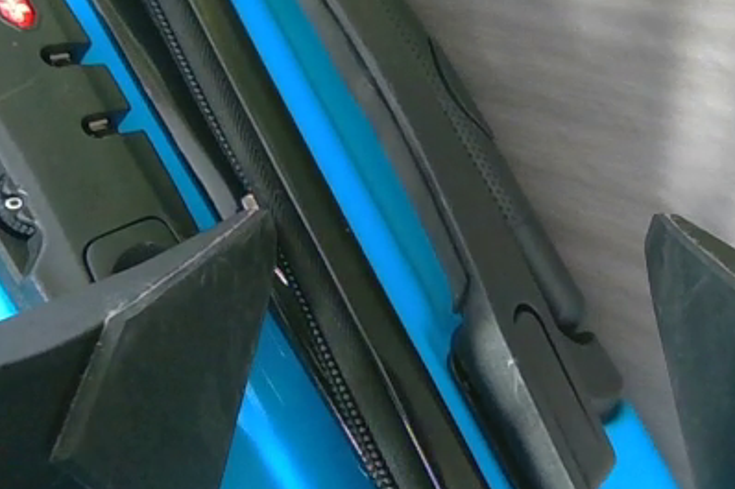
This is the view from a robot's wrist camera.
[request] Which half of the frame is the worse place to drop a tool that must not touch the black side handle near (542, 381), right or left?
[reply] right
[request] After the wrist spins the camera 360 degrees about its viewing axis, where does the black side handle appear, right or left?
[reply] right
